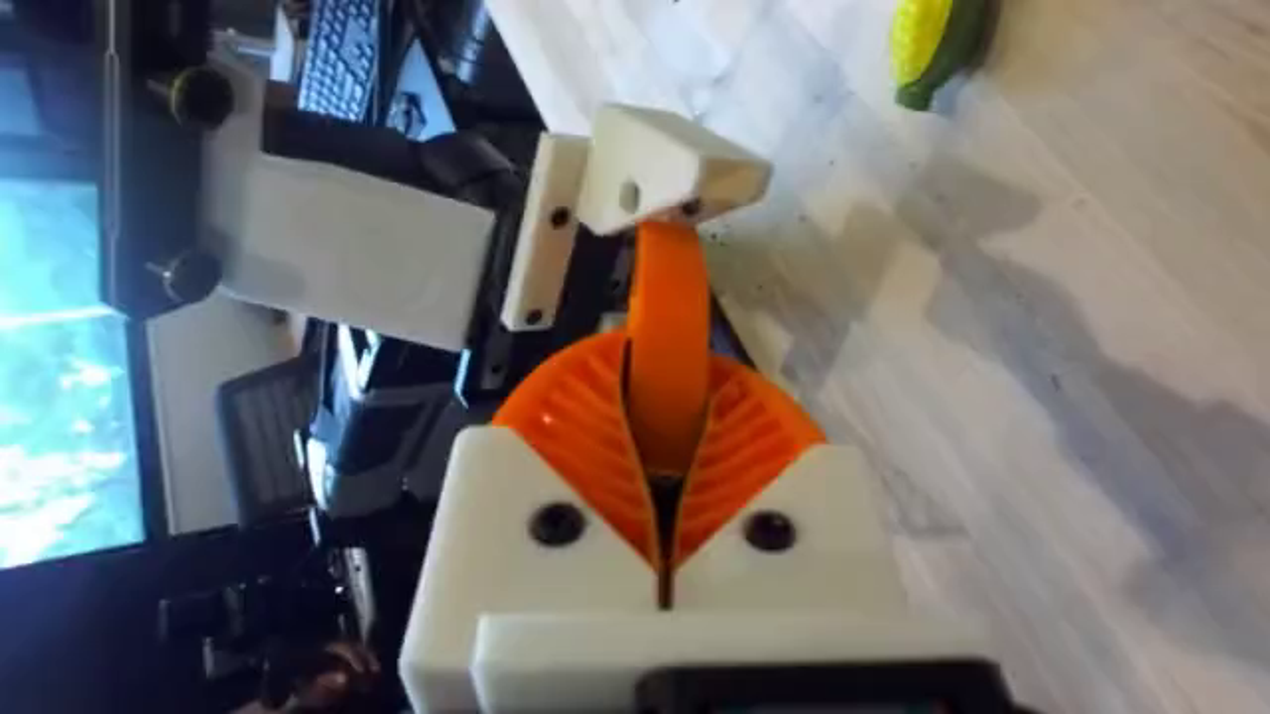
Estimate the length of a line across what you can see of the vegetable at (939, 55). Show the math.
True size ≈ 3.8 cm
Edge pixels: (891, 55), (979, 55)
Apparent size = 979 − 891 = 88 px
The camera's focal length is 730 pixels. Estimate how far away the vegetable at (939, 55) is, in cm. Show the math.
Depth = focal length × true size / apparent size = 730 × 3.8 / 88 = 31.5 cm
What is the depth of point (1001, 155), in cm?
30.5
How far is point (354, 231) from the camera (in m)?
0.26
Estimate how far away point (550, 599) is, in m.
0.12
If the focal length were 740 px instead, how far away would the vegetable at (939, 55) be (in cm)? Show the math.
Depth = focal length × true size / apparent size = 740 × 3.8 / 88 = 32.0 cm
